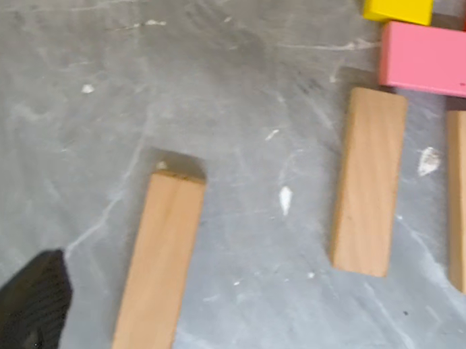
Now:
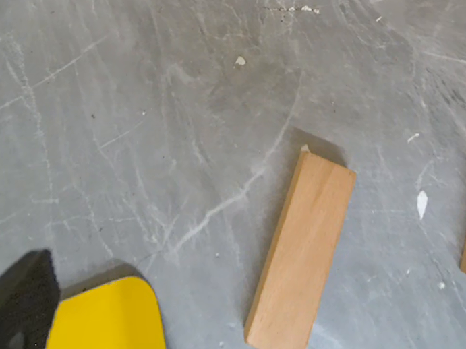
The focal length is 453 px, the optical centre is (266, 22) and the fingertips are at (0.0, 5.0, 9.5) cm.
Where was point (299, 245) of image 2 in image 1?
[153, 266]
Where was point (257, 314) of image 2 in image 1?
[116, 341]
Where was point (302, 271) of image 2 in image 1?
[157, 292]
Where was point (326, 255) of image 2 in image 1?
[179, 271]
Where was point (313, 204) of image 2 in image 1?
[162, 224]
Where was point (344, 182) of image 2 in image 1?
[192, 197]
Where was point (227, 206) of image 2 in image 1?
[88, 236]
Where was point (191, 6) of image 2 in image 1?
[30, 42]
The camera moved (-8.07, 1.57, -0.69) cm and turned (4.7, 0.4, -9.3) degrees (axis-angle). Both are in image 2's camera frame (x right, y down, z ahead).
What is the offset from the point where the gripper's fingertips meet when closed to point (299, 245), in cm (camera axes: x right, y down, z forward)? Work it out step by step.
Same point in image 1: (153, 266)
Lens distortion: small
Without the rotation = (153, 266) rotated by (-4.7, -0.4, 9.3) degrees = (101, 293)
Parallax in x = 101 - 299 = -198 px
Pixels from centre = 101 - 266 = -165 px
Depth = (focal length * move right - pixels from centre * move ahead) / parallax = (453 * (-8.07) - (-165) * (-0.69)) / (-198) = (-3655.71 - 113.85) / (-198) = -3769.56 / (-198) = 19.0 cm
Right of the camera ~ 1.4 cm
Down from the camera ~ 8.8 cm
Offset = (right, down, depth) - fingertips = (1.4, 8.8, 19.0) - (0.0, 5.0, 9.5) = (1.4, 3.8, 9.5) cm
Would closing now pinch that exact spot? no
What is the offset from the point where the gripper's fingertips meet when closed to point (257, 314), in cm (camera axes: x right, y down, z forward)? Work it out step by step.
Same point in image 1: (116, 341)
Lens distortion: small
Without the rotation = (116, 341) rotated by (-4.7, -0.4, 9.3) degrees = (47, 369)
Parallax in x = 47 - 257 = -210 px
Pixels from centre = 47 - 266 = -219 px
Depth = (focal length * move right - pixels from centre * move ahead) / parallax = (453 * (-8.07) - (-219) * (-0.69)) / (-210) = (-3655.71 - 151.11) / (-210) = -3806.82 / (-210) = 18.1 cm
Right of the camera ~ -0.4 cm
Down from the camera ~ 11.0 cm
Offset = (right, down, depth) - fingertips = (-0.4, 11.0, 18.1) - (0.0, 5.0, 9.5) = (-0.4, 6.0, 8.6) cm
Would closing now pinch that exact spot? no
